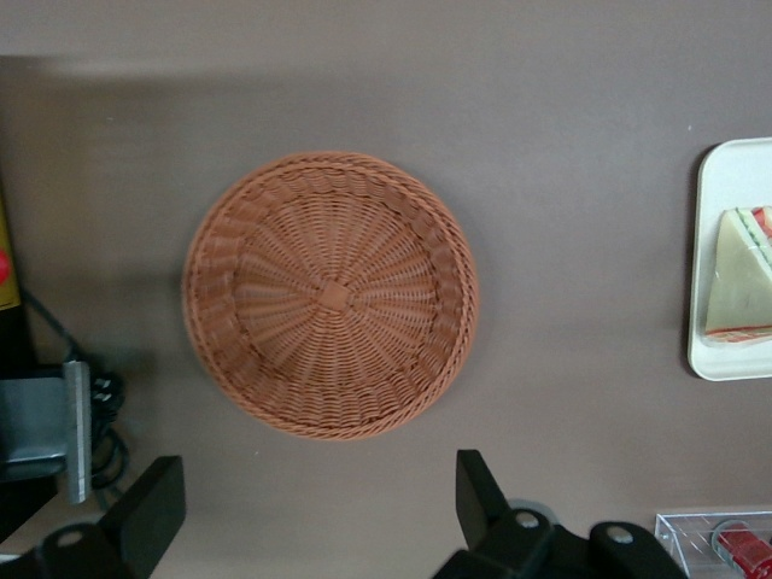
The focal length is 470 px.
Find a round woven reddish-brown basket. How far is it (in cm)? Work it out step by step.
Location: (331, 280)
Endpoints: (183, 295), (478, 295)
Size in the image = 478 - 183 = 295 px
True size: about 29.1 cm
Depth = focal length * true size / size in the image = 470 * 29.1 / 295 = 46.4 cm
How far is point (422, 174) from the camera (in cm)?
49.6
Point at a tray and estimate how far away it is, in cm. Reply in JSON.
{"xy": [736, 174], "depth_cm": 49.7}
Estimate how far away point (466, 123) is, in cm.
48.6
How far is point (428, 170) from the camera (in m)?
0.495
